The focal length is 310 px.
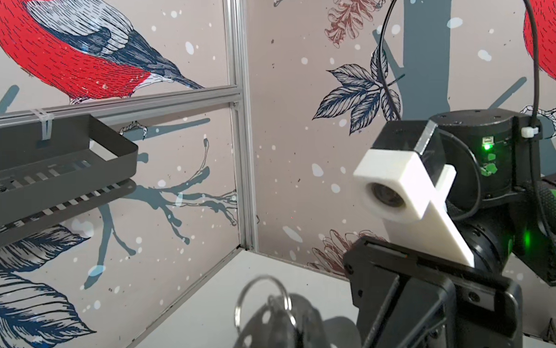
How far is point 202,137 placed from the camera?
769mm

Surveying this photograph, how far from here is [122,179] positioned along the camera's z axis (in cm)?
42.9

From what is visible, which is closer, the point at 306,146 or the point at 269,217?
the point at 306,146

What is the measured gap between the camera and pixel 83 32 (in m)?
0.507

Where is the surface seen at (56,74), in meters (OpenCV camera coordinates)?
(-0.339, -0.146, 0.486)

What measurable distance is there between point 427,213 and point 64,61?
558mm

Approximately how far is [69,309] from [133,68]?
1.334 ft

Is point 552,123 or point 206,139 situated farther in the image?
point 206,139

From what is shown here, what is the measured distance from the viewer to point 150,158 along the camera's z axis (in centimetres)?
65.7

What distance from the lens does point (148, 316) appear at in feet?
2.306

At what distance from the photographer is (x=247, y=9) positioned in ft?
2.461

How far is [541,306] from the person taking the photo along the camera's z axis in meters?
0.624

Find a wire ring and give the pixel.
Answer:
(261, 306)

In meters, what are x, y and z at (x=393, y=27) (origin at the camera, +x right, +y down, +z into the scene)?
(0.230, -0.275, 0.585)

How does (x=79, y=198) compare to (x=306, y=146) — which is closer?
(x=79, y=198)

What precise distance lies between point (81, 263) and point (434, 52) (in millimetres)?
732

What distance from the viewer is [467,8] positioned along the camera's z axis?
0.515 meters

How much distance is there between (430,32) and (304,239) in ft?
1.856
